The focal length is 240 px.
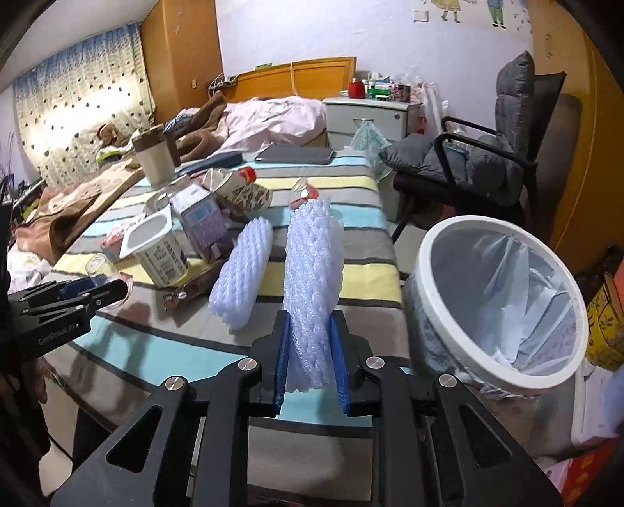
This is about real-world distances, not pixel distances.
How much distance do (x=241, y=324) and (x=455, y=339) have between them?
15.9 cm

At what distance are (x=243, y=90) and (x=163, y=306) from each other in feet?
6.71

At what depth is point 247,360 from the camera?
3.03 inches

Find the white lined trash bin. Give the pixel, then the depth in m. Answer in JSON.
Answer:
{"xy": [499, 304], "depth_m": 0.275}

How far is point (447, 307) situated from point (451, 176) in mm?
373

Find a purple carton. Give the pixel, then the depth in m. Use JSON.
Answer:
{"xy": [201, 222], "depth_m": 0.214}

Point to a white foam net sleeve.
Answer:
[312, 265]

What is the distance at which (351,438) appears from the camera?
0.11m

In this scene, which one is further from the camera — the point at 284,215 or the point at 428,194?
the point at 428,194

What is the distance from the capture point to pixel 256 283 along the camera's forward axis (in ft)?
0.59

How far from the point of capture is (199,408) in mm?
62

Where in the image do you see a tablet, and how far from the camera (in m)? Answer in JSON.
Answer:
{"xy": [296, 153], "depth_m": 0.463}

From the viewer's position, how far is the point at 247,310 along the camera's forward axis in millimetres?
163

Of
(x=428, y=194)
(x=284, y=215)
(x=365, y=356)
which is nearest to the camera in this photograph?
(x=365, y=356)

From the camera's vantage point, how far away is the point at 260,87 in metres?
1.49

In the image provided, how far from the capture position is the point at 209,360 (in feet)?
0.52

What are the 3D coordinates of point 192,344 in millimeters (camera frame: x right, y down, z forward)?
(-91, 69, 170)

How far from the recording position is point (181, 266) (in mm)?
224

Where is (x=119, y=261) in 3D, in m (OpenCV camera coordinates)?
(-0.261, 0.004, 0.262)

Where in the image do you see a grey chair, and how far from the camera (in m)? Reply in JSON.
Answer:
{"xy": [488, 155], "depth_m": 0.433}

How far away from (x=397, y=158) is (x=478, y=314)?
494 mm

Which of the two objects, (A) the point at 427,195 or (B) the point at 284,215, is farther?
(A) the point at 427,195
